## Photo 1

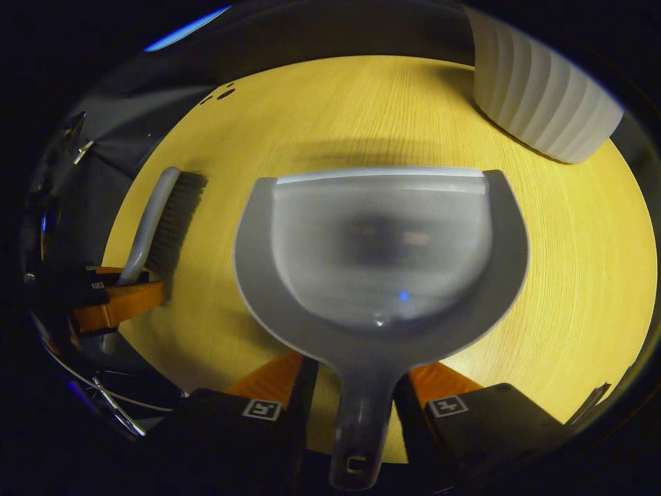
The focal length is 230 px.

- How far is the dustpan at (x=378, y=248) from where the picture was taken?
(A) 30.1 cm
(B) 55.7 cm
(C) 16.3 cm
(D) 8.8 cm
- C
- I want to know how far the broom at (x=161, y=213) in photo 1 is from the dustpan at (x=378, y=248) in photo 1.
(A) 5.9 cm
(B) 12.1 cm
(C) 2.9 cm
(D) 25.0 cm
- D
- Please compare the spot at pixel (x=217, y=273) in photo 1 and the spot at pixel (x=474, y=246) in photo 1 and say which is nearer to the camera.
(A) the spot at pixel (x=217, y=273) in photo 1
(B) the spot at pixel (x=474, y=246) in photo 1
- B
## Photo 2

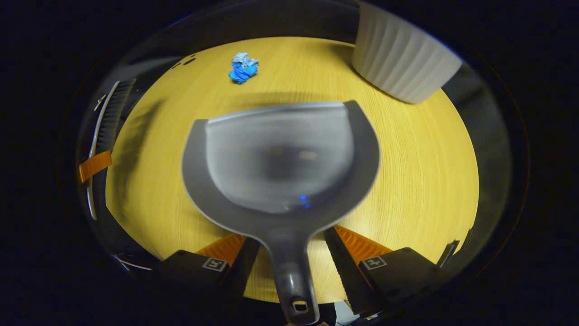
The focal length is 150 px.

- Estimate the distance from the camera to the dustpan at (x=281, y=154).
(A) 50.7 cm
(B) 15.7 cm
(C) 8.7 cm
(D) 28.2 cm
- B
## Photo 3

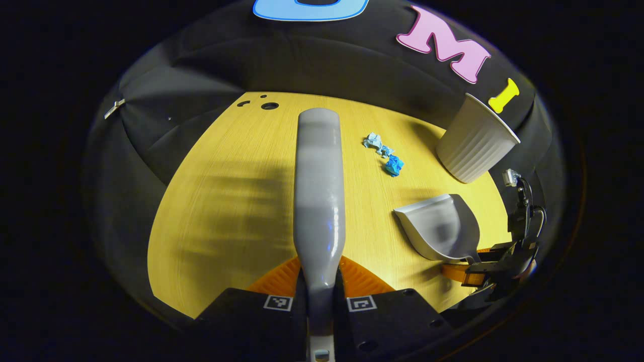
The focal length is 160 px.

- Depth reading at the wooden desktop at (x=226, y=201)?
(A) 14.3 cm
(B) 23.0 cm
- B
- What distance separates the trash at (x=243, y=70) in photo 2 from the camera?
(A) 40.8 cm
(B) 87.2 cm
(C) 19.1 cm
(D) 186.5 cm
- C
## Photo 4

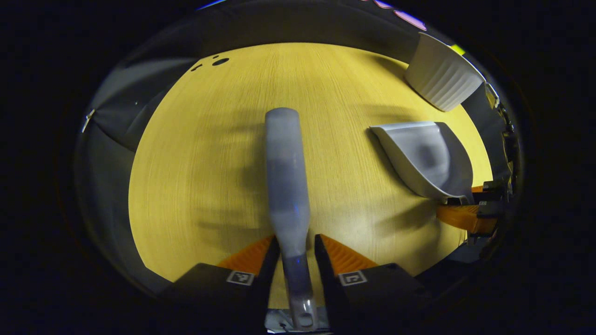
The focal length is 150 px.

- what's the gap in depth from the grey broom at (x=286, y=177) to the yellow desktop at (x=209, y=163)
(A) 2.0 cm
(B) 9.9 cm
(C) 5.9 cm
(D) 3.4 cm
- C
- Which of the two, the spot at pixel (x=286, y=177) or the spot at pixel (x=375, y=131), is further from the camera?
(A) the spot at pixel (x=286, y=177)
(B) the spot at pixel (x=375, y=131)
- B
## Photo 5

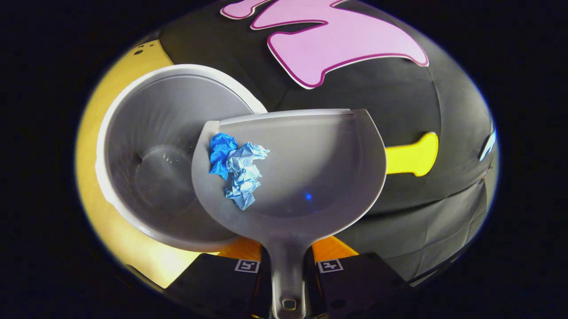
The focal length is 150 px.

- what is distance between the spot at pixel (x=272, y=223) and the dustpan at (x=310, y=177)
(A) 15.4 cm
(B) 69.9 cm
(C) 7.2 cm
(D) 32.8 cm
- C
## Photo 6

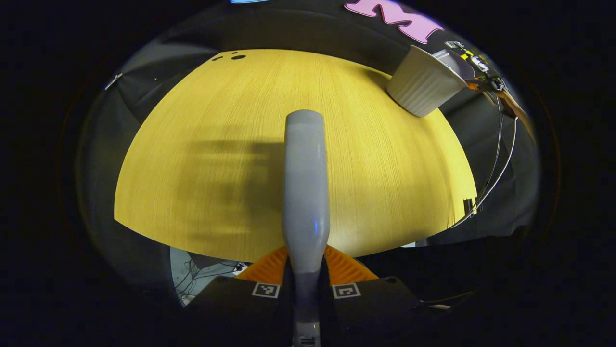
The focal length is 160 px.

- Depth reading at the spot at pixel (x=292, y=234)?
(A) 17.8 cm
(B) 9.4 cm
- B
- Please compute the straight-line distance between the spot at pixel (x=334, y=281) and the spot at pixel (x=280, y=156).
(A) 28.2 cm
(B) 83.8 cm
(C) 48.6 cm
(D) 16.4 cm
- D
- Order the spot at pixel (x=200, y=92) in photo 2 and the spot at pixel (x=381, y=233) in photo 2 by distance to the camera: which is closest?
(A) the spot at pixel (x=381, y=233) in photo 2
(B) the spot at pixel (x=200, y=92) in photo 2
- A
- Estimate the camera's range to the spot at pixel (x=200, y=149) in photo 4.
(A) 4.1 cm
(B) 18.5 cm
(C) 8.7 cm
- B
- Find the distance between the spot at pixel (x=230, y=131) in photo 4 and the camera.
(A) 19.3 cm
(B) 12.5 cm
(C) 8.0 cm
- A
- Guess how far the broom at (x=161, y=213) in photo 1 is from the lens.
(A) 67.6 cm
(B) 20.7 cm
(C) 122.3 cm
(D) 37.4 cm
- B
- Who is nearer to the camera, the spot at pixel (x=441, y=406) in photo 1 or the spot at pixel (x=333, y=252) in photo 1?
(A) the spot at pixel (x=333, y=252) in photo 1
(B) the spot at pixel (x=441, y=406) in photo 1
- B
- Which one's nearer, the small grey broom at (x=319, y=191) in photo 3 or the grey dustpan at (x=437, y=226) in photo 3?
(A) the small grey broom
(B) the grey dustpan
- A
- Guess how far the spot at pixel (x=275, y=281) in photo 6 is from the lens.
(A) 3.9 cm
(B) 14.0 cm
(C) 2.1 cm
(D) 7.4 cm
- D
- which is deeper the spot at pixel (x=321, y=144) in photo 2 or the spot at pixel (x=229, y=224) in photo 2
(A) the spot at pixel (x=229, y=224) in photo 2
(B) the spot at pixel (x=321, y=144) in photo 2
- B
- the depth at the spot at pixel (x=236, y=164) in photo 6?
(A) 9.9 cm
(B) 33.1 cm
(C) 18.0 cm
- C
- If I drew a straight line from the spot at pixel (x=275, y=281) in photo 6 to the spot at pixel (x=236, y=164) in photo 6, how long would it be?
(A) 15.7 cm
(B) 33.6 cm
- A
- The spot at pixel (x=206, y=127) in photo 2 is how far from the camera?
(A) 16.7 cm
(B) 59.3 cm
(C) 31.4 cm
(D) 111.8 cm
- A
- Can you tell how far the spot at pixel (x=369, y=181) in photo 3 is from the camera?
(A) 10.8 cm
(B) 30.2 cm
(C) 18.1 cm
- B
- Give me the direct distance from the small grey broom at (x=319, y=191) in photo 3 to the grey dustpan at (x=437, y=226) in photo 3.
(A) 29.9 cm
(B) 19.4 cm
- A
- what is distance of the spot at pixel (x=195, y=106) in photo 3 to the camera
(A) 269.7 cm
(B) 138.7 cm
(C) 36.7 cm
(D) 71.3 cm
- C
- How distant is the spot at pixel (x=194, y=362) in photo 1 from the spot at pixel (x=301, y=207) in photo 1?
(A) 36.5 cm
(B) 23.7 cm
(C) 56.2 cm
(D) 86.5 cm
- B
